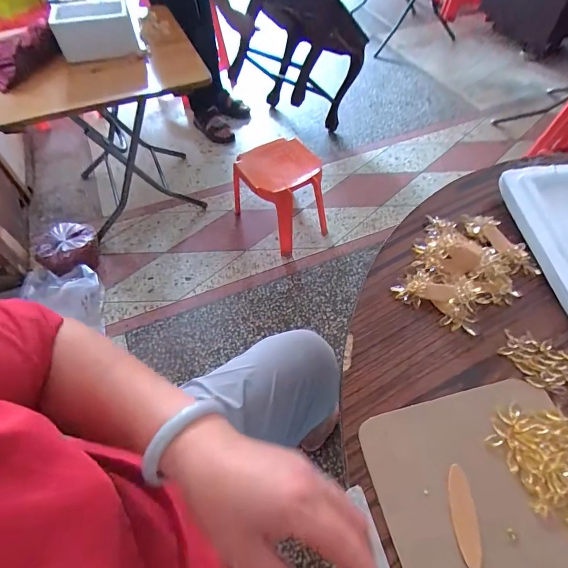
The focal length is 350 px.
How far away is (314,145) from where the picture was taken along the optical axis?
188.3 centimetres

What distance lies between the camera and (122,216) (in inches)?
60.63

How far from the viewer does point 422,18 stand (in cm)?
212.9

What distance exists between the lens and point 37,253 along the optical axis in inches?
51.36

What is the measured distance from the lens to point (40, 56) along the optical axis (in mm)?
1050

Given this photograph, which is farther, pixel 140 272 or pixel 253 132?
pixel 253 132

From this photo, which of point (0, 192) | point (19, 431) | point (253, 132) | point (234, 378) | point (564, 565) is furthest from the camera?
point (253, 132)

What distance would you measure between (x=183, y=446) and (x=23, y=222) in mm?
1565

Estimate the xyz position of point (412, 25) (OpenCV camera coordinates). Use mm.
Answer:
(788, -1589, 2172)

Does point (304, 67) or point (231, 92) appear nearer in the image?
point (304, 67)

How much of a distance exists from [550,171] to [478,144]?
1.41 meters

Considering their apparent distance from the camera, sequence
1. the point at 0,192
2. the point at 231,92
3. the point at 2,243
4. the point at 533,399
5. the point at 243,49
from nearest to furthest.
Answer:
the point at 533,399 < the point at 2,243 < the point at 0,192 < the point at 243,49 < the point at 231,92

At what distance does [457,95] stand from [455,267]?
198.1 centimetres

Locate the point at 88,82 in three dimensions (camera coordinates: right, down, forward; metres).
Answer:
(-0.585, -0.602, 1.057)

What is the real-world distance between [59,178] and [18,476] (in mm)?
1833

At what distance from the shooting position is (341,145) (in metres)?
1.82

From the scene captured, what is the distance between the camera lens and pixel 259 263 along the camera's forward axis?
137.6 centimetres

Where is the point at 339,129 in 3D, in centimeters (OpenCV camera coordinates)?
(28.4, -79.0, 180.7)

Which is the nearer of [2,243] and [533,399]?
[533,399]

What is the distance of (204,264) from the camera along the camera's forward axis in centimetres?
139.4

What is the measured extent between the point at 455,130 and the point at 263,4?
3.463 feet

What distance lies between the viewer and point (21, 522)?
6.78 inches

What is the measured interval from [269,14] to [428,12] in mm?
1193
